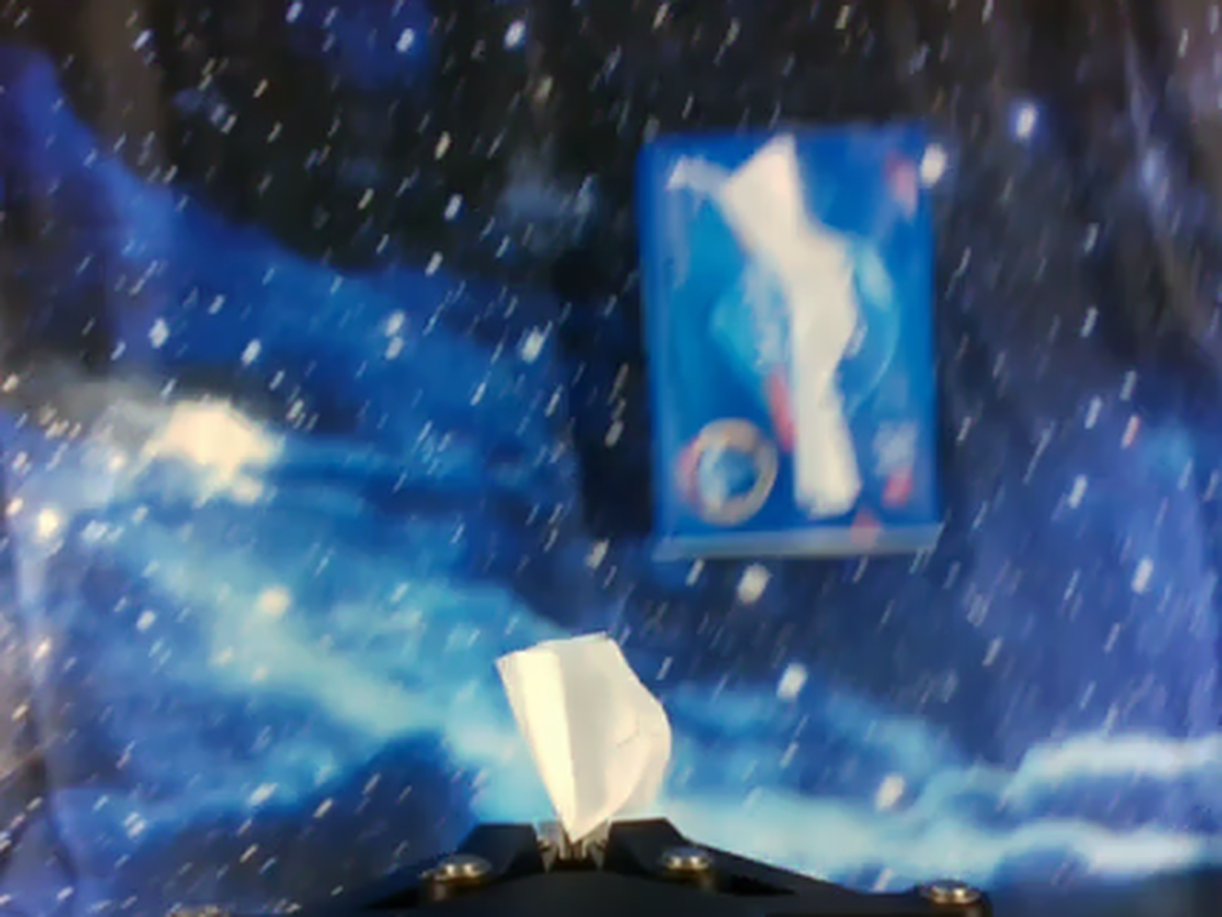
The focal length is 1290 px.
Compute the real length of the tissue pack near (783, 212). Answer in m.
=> 0.136 m
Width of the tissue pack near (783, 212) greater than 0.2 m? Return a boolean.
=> false
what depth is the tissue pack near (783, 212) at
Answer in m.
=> 0.413 m
